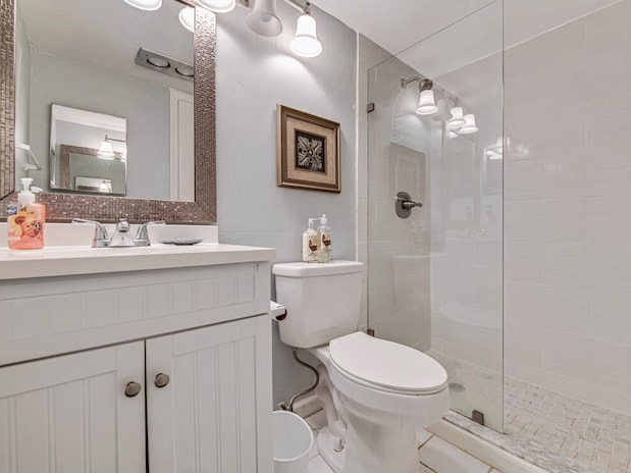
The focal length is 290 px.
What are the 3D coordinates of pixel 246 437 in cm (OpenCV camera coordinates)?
(-18, 52, 75)

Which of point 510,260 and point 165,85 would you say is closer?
point 165,85

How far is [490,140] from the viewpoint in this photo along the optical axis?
1.45 metres

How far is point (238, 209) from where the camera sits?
1.24 metres

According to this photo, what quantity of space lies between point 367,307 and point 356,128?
1.06 meters

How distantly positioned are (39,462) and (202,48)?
4.23 feet

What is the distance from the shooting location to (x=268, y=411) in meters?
0.80

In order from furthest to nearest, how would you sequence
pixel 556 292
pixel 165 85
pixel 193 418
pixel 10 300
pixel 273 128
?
pixel 556 292 > pixel 273 128 > pixel 165 85 > pixel 193 418 > pixel 10 300

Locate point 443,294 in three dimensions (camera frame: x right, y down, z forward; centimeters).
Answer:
(77, 35, 175)

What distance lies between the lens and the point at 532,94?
1.73 m

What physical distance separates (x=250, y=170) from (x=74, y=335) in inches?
34.7

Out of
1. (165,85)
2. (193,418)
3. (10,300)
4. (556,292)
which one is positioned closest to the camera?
(10,300)

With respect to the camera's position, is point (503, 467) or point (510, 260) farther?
point (510, 260)

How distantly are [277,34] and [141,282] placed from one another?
3.73 ft

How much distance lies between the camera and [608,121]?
59.0 inches

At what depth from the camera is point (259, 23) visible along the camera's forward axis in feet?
3.88

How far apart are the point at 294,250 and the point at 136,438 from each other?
36.6 inches

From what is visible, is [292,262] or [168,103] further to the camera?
[292,262]

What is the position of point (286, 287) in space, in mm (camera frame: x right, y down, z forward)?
(-123, 222, 1261)

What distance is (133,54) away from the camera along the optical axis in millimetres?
1027

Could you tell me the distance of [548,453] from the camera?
114 centimetres

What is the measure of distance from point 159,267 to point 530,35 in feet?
7.50

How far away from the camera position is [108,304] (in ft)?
1.91
